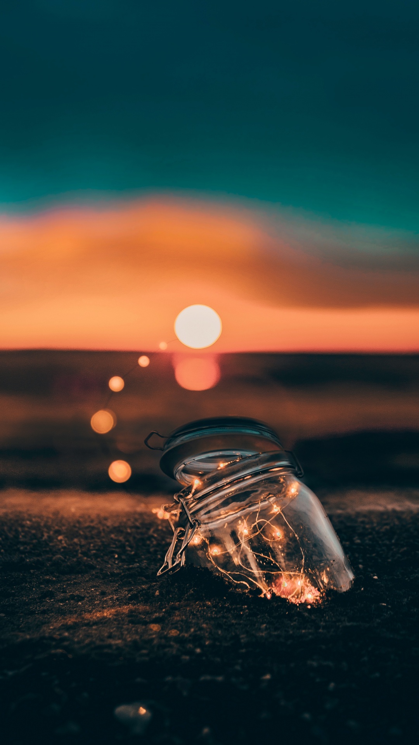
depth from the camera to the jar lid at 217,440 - 0.37 meters
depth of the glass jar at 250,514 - 0.36 meters
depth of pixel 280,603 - 0.33 meters
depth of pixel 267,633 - 0.31 meters
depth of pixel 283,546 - 0.35 meters
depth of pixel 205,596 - 0.35 meters
